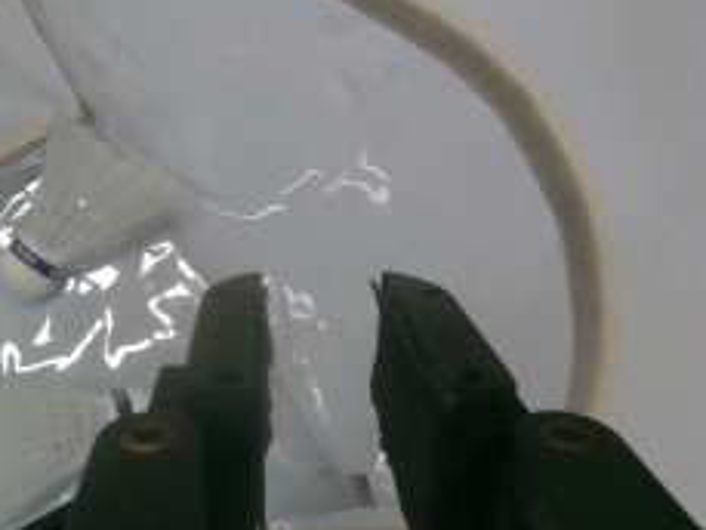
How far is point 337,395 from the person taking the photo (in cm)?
32.5

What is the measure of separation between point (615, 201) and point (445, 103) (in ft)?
0.372

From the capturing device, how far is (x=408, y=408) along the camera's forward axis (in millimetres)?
90

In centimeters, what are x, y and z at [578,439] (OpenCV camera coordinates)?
(2.4, 1.9, 7.7)

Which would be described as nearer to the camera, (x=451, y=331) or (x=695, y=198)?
(x=451, y=331)

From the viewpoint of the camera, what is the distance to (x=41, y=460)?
0.272m

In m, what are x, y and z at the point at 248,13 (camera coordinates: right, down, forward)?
(-0.058, -0.136, 0.361)

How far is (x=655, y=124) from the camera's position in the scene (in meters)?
0.432

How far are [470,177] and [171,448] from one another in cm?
33.0

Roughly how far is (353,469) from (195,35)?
23.5 cm

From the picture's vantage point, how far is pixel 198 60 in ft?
1.132

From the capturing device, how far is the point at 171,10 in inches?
13.65

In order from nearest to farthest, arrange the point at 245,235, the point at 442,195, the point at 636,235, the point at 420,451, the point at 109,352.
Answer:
the point at 420,451 < the point at 109,352 < the point at 245,235 < the point at 442,195 < the point at 636,235

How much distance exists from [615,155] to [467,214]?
0.348 feet

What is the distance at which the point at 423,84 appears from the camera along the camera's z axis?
1.268ft

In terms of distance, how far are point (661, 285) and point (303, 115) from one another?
223mm

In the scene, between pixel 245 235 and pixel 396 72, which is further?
pixel 396 72

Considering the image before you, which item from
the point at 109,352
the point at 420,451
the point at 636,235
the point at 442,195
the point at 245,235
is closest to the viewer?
the point at 420,451

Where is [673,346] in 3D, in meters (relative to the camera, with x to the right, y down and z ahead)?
(0.175, 0.046, 0.396)

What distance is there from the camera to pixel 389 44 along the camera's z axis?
0.386m

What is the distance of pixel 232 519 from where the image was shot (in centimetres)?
8.1

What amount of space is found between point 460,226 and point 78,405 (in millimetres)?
216

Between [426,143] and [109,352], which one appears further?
[426,143]
